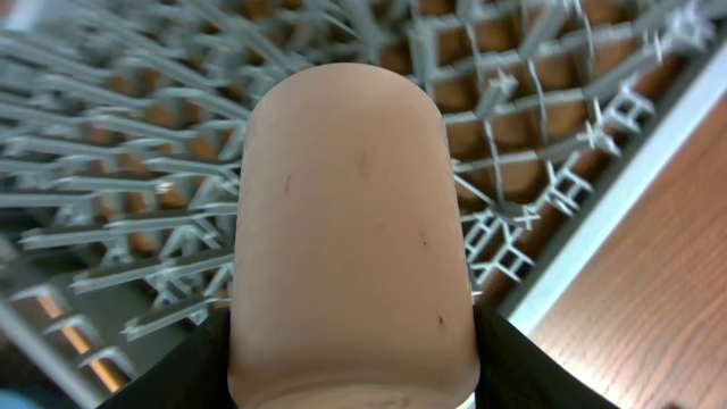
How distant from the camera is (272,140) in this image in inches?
3.65

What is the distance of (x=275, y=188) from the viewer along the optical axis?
8.7 cm

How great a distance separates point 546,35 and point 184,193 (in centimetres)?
31.8

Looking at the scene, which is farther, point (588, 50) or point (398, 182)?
point (588, 50)

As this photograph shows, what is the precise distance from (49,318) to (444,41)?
1.199 ft

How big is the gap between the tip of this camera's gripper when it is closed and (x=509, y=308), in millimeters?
203

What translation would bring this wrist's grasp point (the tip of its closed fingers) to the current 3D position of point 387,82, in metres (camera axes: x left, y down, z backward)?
(-0.008, -0.067, -0.003)

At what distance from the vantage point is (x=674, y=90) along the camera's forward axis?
251mm

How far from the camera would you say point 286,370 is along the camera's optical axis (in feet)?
0.229

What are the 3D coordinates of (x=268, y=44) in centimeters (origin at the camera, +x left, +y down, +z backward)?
(7.6, -13.2, -30.7)

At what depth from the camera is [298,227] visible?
8.0 cm

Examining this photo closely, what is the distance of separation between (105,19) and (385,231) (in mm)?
389

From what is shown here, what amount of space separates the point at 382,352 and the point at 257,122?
6.8 centimetres

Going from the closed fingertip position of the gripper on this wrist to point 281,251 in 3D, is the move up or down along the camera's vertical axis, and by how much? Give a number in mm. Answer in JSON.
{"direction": "up", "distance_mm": 24}

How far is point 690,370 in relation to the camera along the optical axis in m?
0.262

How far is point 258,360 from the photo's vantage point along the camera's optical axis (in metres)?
0.074

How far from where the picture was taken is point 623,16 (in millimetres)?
262

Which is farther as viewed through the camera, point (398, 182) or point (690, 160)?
point (690, 160)

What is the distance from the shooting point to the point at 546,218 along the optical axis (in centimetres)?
27.0

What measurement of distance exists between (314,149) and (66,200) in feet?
1.177

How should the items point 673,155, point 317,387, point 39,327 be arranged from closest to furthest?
point 317,387 < point 673,155 < point 39,327

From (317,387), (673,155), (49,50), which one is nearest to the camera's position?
(317,387)

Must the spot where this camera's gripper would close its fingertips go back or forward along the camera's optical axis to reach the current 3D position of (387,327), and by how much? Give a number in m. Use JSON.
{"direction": "back", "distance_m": 0.023}

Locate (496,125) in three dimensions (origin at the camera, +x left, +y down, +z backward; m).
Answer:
(-0.103, -0.058, -0.275)

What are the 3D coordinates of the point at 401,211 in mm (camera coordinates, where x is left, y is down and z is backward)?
(-9, 2, -83)

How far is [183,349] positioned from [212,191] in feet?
0.884
